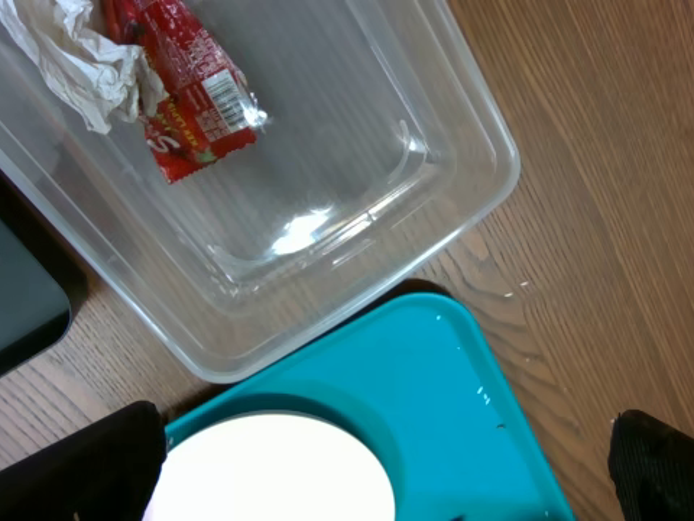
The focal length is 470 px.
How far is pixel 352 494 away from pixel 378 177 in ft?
0.783

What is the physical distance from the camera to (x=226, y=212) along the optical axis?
0.309m

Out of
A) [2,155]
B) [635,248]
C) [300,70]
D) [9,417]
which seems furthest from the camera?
[635,248]

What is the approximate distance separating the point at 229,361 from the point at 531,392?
258 millimetres

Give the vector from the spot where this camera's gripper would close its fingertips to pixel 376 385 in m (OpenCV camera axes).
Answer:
(0.015, 0.060, 0.258)

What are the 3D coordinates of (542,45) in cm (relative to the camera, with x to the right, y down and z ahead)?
(13.3, -14.6, 30.6)

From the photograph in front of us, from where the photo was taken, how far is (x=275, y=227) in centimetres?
31.5

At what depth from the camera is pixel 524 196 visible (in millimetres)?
331

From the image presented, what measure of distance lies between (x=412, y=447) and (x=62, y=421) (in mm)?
250

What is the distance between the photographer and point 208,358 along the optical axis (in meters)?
0.235

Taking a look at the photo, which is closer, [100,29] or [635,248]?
[100,29]

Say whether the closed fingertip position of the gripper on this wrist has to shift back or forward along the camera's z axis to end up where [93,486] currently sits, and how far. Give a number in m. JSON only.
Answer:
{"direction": "back", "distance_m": 0.017}

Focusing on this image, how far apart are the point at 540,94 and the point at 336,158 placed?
5.85 inches

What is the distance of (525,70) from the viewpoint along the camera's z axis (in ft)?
1.015

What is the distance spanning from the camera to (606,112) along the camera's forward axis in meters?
0.322

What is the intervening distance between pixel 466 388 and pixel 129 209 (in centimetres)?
27.0

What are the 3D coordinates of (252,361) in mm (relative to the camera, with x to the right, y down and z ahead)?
(-44, 48, 229)

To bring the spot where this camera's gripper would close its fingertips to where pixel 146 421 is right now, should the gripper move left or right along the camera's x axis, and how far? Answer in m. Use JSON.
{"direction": "left", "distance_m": 0.046}

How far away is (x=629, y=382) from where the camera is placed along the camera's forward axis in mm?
383

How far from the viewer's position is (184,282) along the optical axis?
31.8 centimetres

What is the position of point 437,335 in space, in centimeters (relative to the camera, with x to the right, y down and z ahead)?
(6.8, 5.6, 34.8)

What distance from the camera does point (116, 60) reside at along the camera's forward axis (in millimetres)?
235

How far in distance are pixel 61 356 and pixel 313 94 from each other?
0.235 metres

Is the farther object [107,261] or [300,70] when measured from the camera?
[300,70]

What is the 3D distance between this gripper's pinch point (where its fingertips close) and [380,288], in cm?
13.1

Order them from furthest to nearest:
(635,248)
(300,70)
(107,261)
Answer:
(635,248) > (300,70) > (107,261)
